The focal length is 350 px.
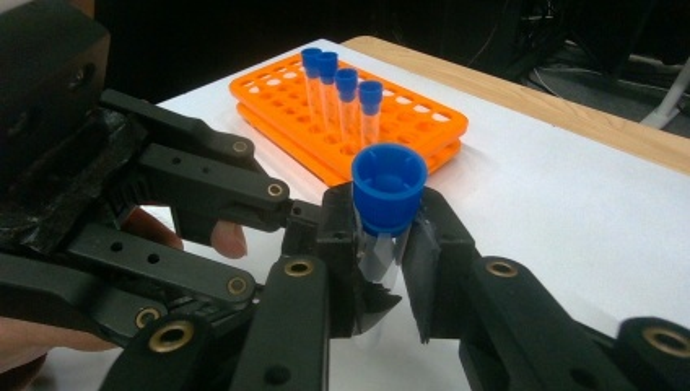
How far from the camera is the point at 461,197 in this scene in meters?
0.308

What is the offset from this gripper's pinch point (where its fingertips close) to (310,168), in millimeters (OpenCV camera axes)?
(-40, -34, 218)

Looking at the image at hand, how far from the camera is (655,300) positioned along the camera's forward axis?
228 millimetres

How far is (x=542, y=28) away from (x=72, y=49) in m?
1.935

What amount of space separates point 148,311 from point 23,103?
0.055 meters

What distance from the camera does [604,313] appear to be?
8.85 inches

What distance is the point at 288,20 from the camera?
1199mm

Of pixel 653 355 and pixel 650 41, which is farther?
pixel 650 41

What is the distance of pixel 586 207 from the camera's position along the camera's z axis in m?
0.288

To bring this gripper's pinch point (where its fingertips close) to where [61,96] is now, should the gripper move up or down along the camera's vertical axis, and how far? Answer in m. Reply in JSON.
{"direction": "up", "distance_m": 0.032}

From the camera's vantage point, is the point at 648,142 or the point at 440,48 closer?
the point at 648,142

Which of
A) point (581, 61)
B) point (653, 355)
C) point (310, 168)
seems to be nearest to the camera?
point (653, 355)

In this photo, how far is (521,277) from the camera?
0.068 meters

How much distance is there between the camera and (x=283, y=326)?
0.184 feet

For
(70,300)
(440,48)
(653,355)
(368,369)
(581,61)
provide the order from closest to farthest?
(653,355)
(70,300)
(368,369)
(440,48)
(581,61)

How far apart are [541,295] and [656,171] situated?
349mm

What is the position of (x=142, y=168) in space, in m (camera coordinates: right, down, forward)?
(-0.065, -0.009, 0.113)

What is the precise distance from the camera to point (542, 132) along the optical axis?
0.364 metres

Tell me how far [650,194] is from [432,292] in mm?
320

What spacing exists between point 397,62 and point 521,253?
0.383 metres

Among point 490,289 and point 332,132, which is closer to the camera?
point 490,289

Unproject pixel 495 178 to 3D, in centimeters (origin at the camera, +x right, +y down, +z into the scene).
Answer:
(13.9, -1.6, 32.2)

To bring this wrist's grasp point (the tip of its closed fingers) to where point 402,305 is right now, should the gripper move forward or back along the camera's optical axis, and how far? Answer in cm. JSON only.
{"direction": "forward", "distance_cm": 12.8}

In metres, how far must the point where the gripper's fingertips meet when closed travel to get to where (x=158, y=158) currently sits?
0.072

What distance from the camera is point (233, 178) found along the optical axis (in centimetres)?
11.7

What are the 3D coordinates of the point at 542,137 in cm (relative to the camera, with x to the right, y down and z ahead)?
(20.3, -6.0, 35.8)

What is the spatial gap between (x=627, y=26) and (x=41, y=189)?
1.755 metres
